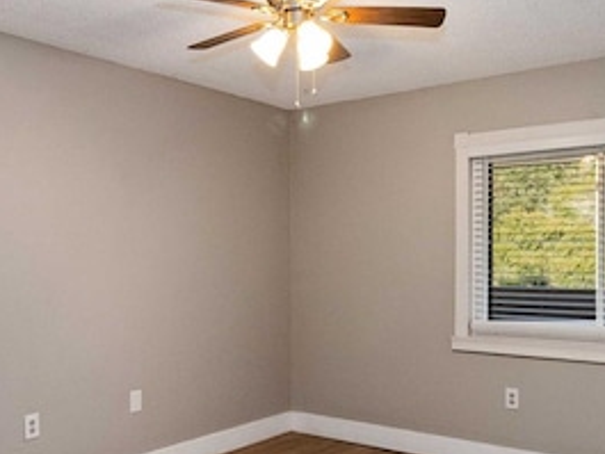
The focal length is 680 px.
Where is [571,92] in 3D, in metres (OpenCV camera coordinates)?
(1.51, -0.74, 3.91)

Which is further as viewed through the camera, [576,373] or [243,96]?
[243,96]

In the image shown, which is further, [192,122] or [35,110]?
[192,122]

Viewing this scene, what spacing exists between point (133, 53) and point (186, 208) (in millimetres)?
981

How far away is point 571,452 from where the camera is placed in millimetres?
3747

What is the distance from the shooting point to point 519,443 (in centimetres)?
392

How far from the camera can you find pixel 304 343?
194 inches

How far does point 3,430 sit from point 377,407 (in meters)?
2.37

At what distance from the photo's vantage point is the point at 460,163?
4279mm

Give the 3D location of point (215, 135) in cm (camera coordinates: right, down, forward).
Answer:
(-56, -57, 452)

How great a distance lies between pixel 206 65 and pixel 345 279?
1713 millimetres

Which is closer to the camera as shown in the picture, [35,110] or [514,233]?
[35,110]

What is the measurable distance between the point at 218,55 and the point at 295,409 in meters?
2.58

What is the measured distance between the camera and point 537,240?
4101 millimetres

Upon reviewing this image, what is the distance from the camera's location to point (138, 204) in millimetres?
3992

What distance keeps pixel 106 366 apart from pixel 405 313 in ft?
6.32

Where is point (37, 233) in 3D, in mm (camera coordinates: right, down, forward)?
(-1344, 47, 3487)

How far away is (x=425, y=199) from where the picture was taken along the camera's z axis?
14.5ft

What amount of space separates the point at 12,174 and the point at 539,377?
3.07m

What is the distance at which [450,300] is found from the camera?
427cm

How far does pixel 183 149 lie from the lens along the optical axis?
429 centimetres
